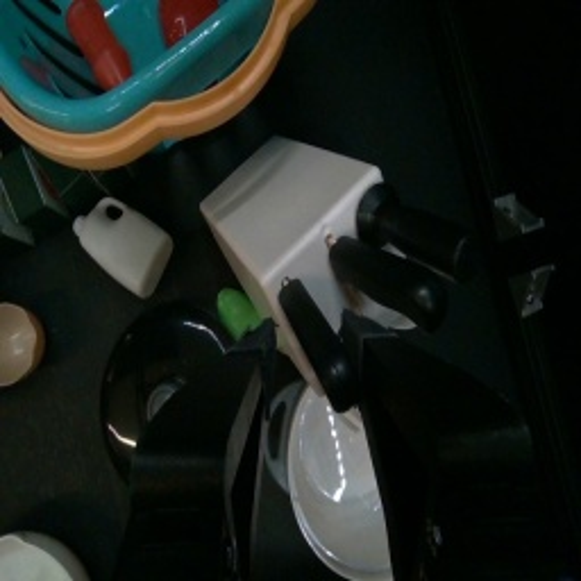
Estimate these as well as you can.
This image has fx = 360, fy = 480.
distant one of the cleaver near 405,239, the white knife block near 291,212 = white knife block
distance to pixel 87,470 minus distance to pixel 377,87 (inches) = -2.1
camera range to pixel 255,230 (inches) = 7.6
